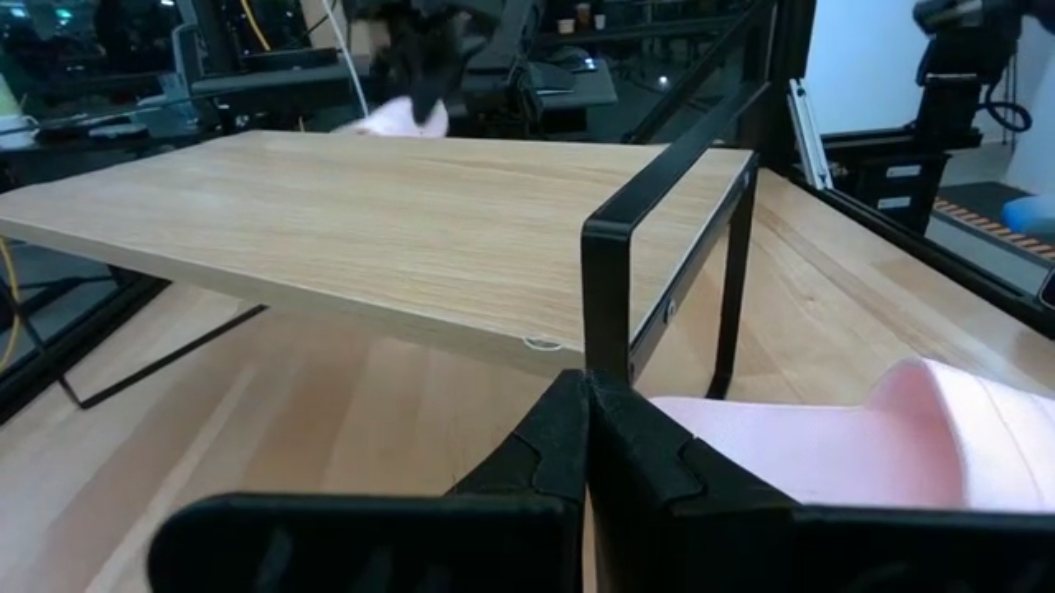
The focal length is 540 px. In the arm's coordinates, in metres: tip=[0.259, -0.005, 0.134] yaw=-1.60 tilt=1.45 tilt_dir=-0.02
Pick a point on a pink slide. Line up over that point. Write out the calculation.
Pink slide: pixel (943, 445)
Going straight down, the gripper lands: below the picture
Gap right in the picture ≈ 0.150 m
Gap up in the picture ≈ 0.075 m
Picture right, in the arm's axes = (cos(yaw), sin(yaw)) = (cos(-1.60), sin(-1.60)) = (-0.029, -1.000)
Picture up, in the arm's axes = (-sin(yaw), cos(yaw)) = (1.000, -0.029)
Move = gap right × picture right + gap up × picture up = 0.150 × (-0.029, -1.000) + 0.075 × (1.000, -0.029) = (0.071, -0.152) m
Target = tip + move = (0.259, -0.005) + (0.071, -0.152) = (0.330, -0.157) m
Length of the move = √(0.071² + (-0.152)²) = 0.168 m
Lined up to begin with (within 0.02 m)? 0.168 ≥ 0.02, so no
